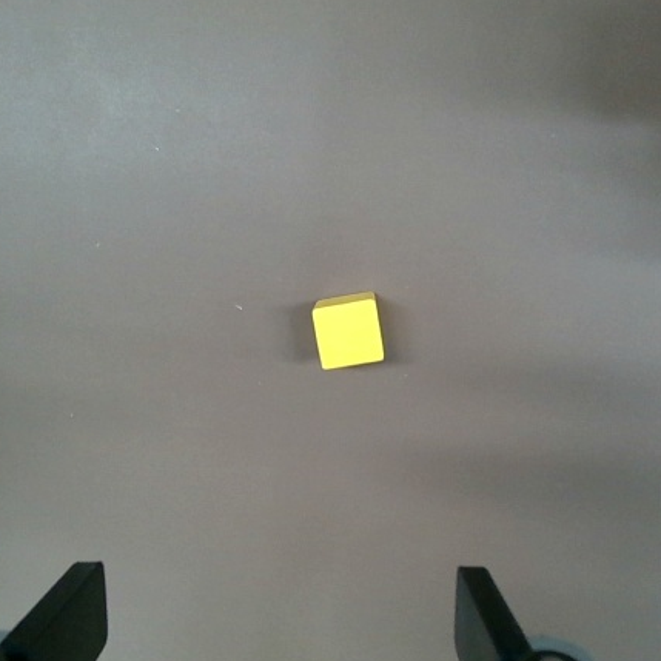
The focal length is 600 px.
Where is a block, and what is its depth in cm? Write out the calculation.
Position in the image: (347, 322)
Endpoints: (342, 295), (353, 365)
Apparent size = sqrt((353 - 342)**2 + (365 - 295)**2) = 71 px
Actual size ~ 5.5 cm
Depth = focal length * actual size / apparent size = 600 * 5.5 / 71 = 46.5 cm
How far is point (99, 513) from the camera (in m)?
0.57
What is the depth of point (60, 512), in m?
0.57
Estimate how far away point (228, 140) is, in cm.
47.7
